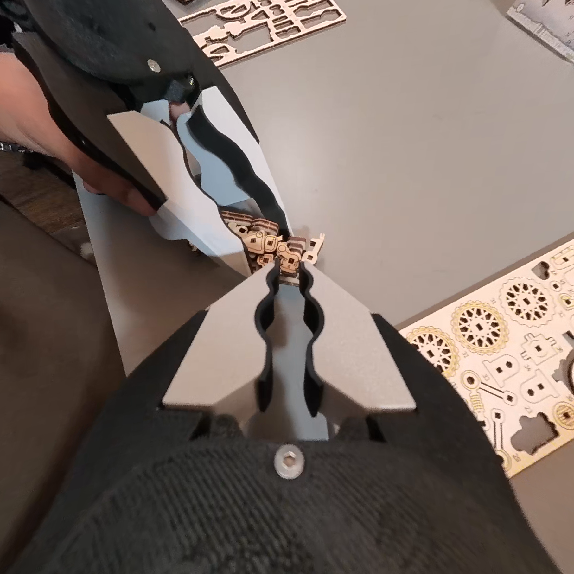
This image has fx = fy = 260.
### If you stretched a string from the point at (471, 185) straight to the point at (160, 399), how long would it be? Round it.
24 cm

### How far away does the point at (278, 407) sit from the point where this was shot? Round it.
16 cm

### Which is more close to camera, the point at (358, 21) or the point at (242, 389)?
The point at (242, 389)

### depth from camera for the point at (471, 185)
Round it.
19 cm

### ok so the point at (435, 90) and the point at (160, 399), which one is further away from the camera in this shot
The point at (435, 90)

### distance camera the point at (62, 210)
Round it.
109 cm

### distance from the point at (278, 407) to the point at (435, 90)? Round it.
29 cm

